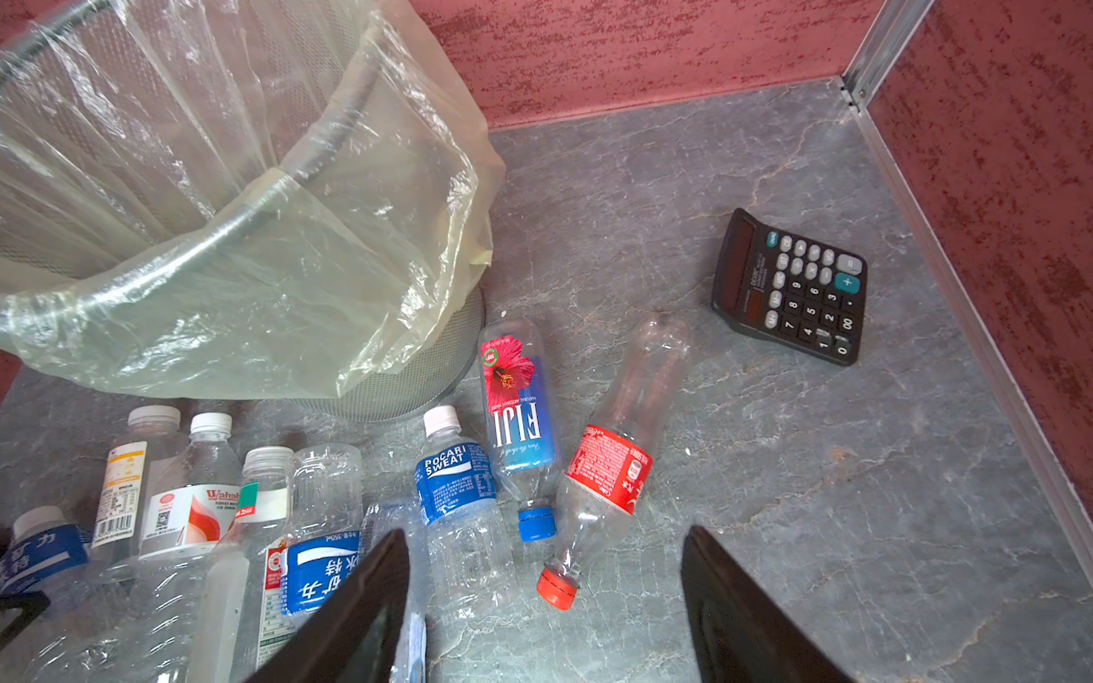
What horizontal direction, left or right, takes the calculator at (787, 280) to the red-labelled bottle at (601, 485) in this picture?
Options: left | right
left

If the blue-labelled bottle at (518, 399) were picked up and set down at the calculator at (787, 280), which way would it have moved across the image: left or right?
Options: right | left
right

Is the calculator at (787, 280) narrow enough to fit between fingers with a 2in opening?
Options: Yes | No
No

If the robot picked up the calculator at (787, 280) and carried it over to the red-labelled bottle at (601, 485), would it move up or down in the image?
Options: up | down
down

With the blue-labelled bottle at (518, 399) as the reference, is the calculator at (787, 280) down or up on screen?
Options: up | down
up

